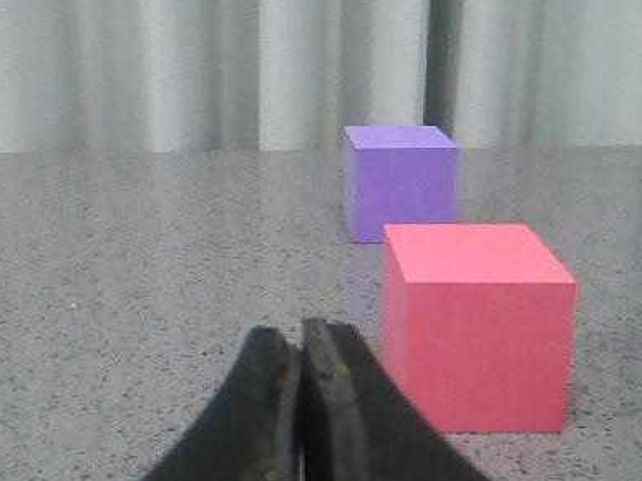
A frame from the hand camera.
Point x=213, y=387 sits 337 mm from the camera.
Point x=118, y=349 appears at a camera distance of 366 mm.
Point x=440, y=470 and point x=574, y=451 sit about 241 mm from each other.
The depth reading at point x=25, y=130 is 694 mm.
